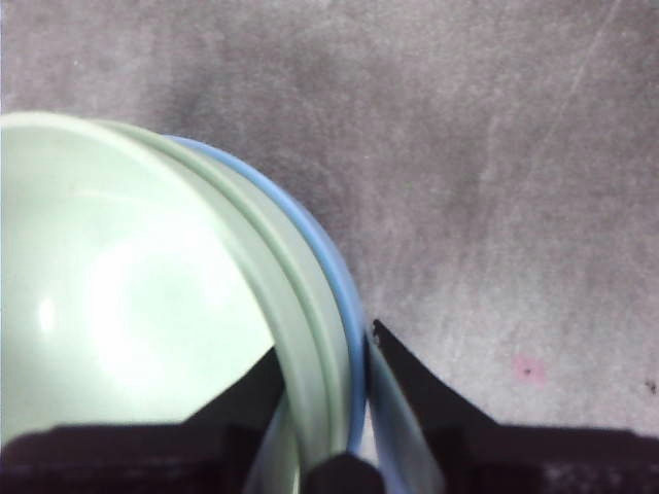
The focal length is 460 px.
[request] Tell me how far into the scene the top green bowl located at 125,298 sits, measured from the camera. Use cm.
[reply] 15.1 cm.
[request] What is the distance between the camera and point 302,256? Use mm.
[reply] 104 mm.
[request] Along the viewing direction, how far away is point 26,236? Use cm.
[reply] 13.9 cm.
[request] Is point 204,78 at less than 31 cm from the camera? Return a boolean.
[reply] True
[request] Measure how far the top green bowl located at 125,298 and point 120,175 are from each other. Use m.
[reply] 0.044 m.
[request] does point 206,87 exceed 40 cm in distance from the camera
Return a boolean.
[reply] False
